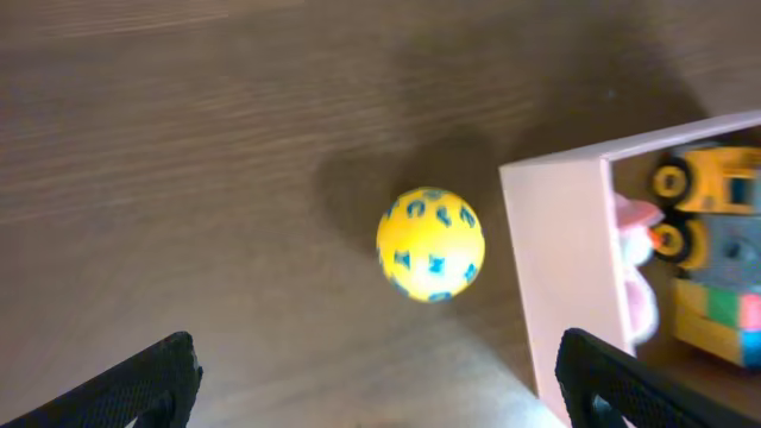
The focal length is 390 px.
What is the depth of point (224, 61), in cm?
24.4
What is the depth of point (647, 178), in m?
0.294
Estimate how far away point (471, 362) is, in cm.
28.7
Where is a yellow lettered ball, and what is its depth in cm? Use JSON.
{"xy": [432, 245], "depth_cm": 20.6}
